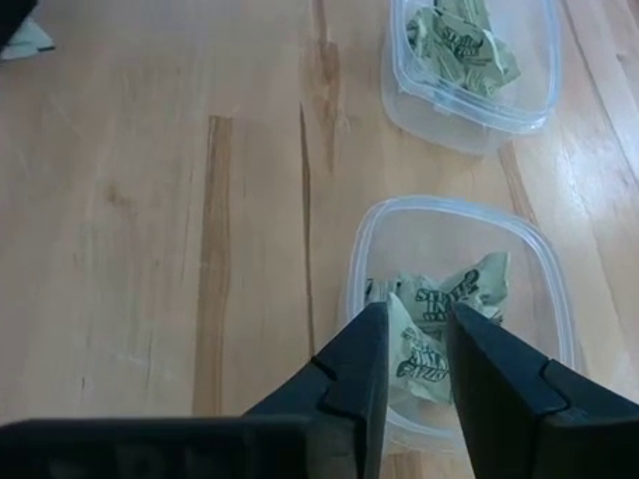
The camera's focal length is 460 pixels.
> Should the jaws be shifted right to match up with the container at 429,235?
yep
